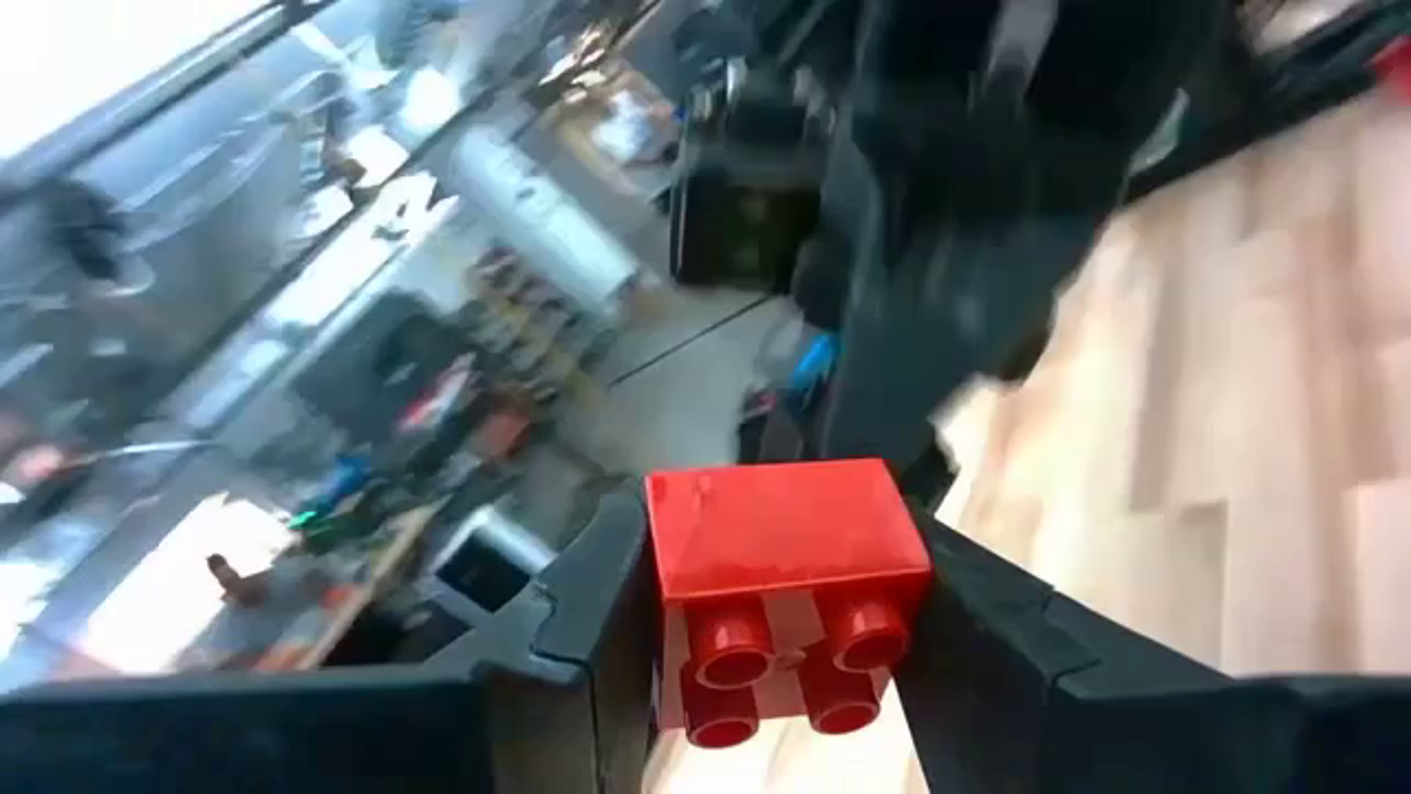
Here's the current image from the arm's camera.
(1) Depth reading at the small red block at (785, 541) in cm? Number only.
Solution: 8.4
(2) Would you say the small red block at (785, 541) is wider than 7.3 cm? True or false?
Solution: False.
